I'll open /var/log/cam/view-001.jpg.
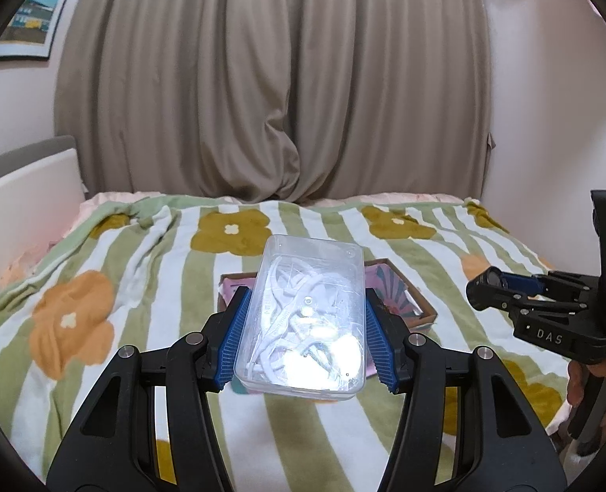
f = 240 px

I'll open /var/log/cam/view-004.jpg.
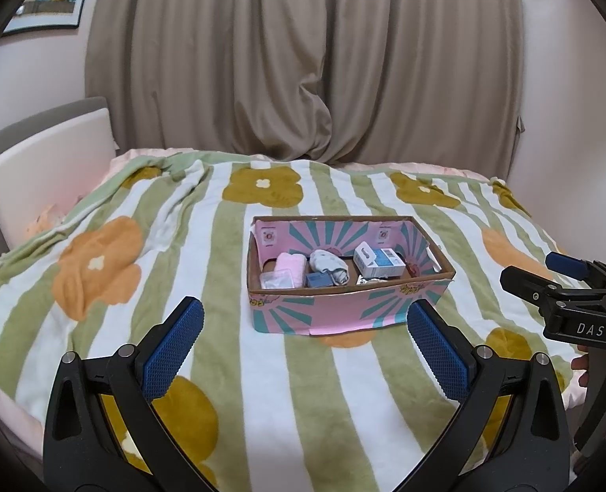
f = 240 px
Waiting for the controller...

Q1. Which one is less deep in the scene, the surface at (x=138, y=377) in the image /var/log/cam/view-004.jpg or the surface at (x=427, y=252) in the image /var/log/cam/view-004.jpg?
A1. The surface at (x=138, y=377) in the image /var/log/cam/view-004.jpg.

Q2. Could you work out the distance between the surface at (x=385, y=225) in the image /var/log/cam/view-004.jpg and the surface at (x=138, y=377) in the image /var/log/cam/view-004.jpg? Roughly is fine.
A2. 16 inches.

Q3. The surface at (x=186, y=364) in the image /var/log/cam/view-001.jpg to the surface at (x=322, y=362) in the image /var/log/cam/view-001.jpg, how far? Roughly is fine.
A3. 2 inches.

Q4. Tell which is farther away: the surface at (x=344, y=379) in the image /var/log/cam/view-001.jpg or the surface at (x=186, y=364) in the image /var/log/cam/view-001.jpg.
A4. The surface at (x=344, y=379) in the image /var/log/cam/view-001.jpg.

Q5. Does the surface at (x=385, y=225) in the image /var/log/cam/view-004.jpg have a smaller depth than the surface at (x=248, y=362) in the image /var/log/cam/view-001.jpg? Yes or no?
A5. No.

